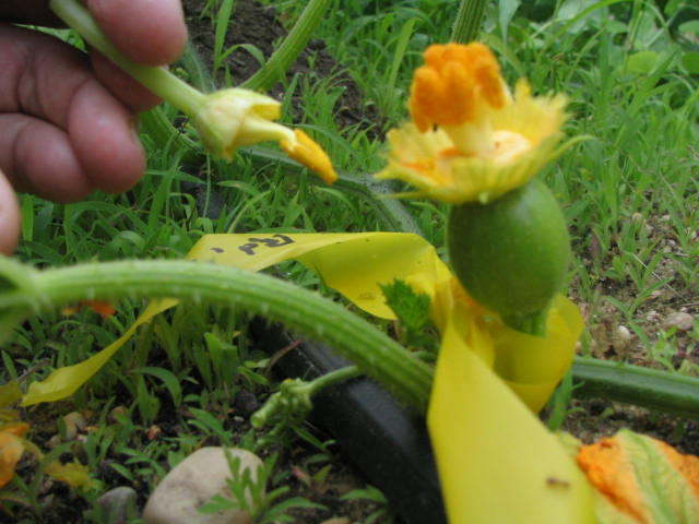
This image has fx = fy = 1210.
Relative to the camera, the orange flower center sits at a depth of 344 mm.
The green leaf seen at 407,305 sits 390 mm from the camera.
The estimated depth of the open female squash flower seen at 471,128 from the camera is 356 mm.
Relative to the camera, the green immature squash fruit sits at a depth of 359 mm.
Pixel 488,205 sits 358 mm from the camera.
The distance between the lens and pixel 604,341 is 462 mm.
From the viewpoint of this photo, pixel 66,293 is 336 mm away.
